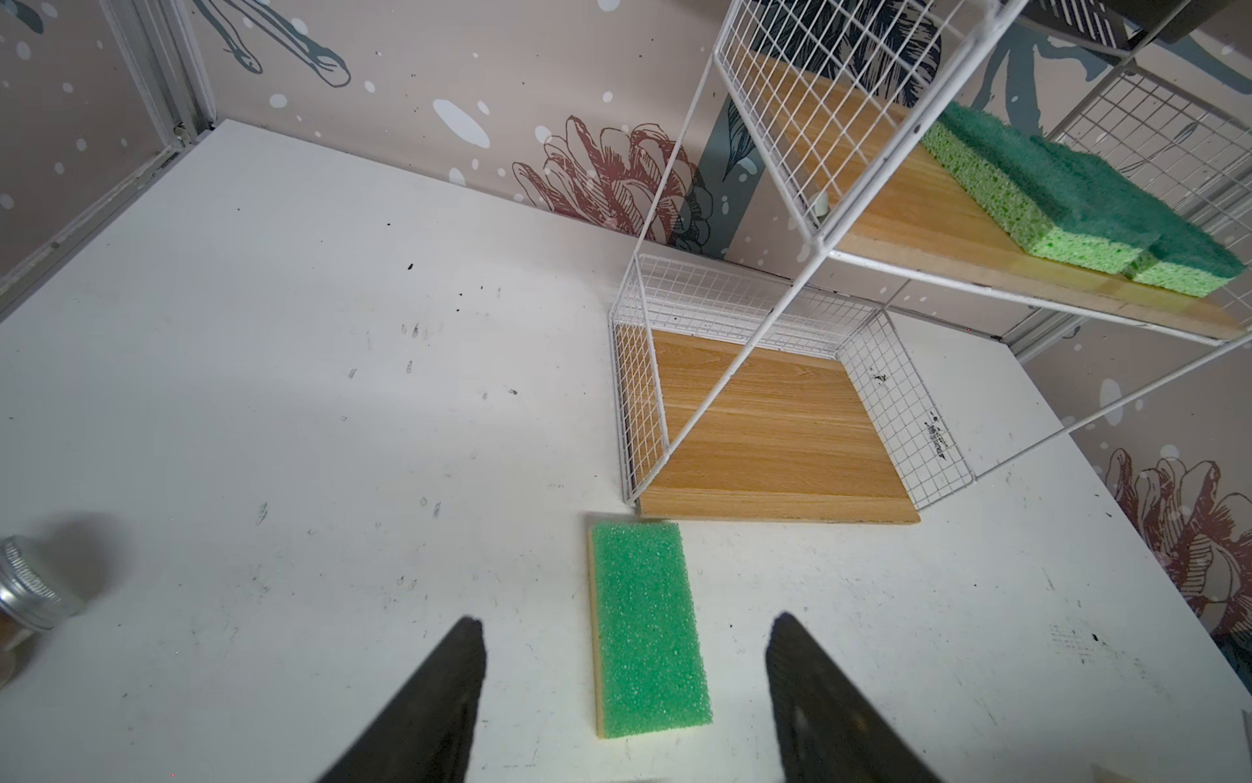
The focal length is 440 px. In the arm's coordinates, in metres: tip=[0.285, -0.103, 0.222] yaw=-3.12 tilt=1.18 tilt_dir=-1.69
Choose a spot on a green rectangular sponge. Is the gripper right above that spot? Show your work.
Green rectangular sponge: at (649, 667)
Going straight down, the gripper lands at: (498, 724)
Gap right in the picture ~ 0.085 m
Gap up in the picture ~ 0.026 m
Picture right, in the arm's axes = (cos(yaw), sin(yaw)) = (cos(-3.12), sin(-3.12)) = (-1.000, -0.022)
Picture up, in the arm's axes = (-sin(yaw), cos(yaw)) = (0.022, -1.000)
Move = gap right * picture right + gap up * picture up = 0.085 * (-1.000, -0.022) + 0.026 * (0.022, -1.000) = (-0.084, -0.028) m
New position = tip + move = (0.285, -0.103) + (-0.084, -0.028) = (0.201, -0.131) m
Length of the move = sqrt((-0.084)**2 + (-0.028)**2) = 0.089 m
Lined up (within 0.02 m)? 0.089 >= 0.02, so no
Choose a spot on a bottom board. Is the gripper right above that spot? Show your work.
Bottom board: at (784, 455)
Going straight down, the gripper lands at: (498, 724)
Gap right in the picture ~ 0.231 m
Gap up in the picture ~ 0.194 m
Picture right, in the arm's axes = (cos(yaw), sin(yaw)) = (cos(-3.12), sin(-3.12)) = (-1.000, -0.022)
Picture up, in the arm's axes = (-sin(yaw), cos(yaw)) = (0.022, -1.000)
Move = gap right * picture right + gap up * picture up = 0.231 * (-1.000, -0.022) + 0.194 * (0.022, -1.000) = (-0.227, -0.199) m
New position = tip + move = (0.285, -0.103) + (-0.227, -0.199) = (0.058, -0.302) m
Length of the move = sqrt((-0.227)**2 + (-0.199)**2) = 0.302 m
Lined up (within 0.02 m)? 0.302 >= 0.02, so no
